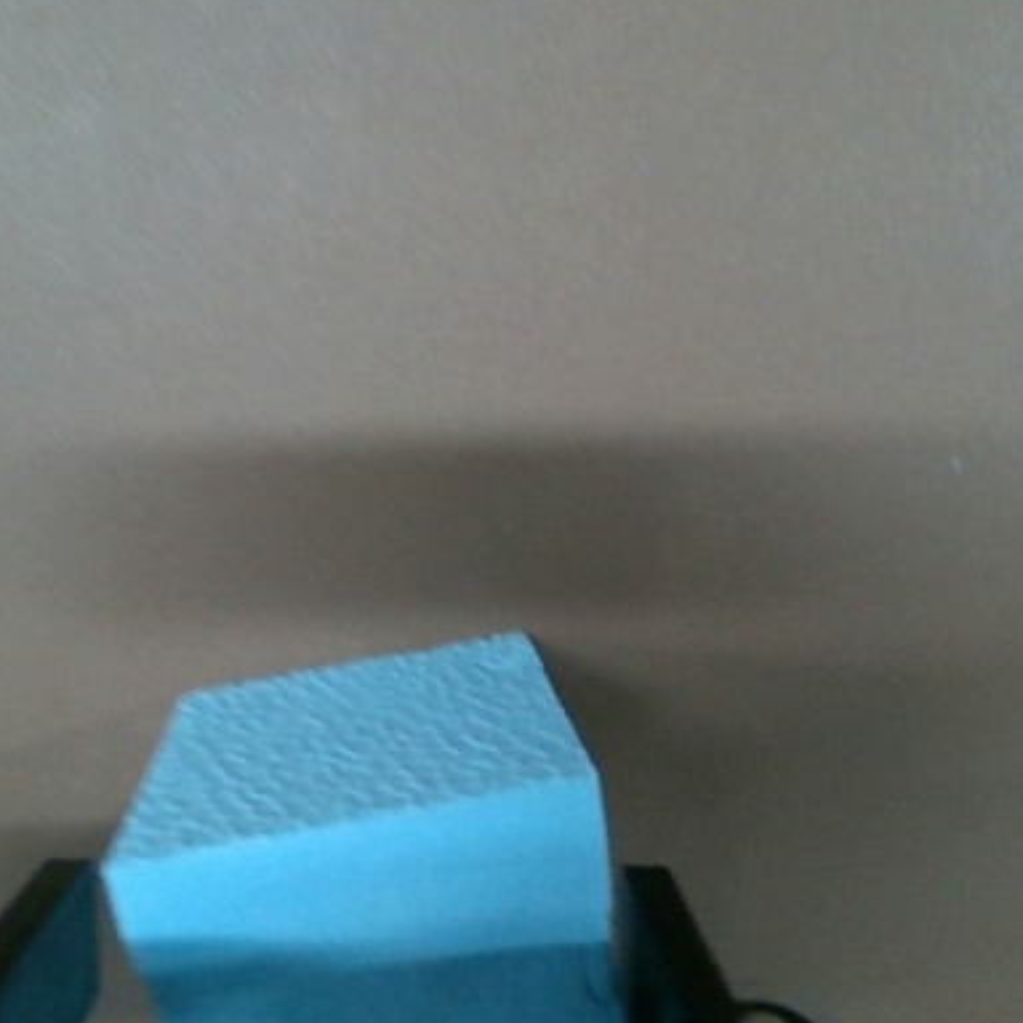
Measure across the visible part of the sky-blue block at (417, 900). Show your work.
Real span ~ 6.2 cm
Endpoints: (123, 937), (612, 876)
Span in the image = sqrt((612 - 123)**2 + (937 - 876)**2) = 493 px
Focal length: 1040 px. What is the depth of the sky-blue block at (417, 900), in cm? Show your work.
Distance from the camera = focal length * real span / span in the image = 1040 * 6.2 / 493 = 13.1 cm
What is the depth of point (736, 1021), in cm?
10.9
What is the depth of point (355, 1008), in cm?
13.3
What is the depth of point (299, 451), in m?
0.172
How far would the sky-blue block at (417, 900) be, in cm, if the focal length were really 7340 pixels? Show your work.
Distance from the camera = focal length * real span / span in the image = 7340 * 6.2 / 493 = 92.3 cm
